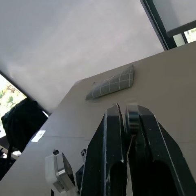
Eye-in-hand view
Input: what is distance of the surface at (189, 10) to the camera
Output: 24.1 in, roughly.
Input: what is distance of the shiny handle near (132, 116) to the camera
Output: 2.7 in, roughly.
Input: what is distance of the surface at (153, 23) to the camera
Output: 28.3 in, roughly.
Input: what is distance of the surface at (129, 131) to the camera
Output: 2.7 in, roughly.
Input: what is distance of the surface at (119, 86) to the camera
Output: 23.1 in, roughly.
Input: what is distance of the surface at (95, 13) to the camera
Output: 33.0 in, roughly.
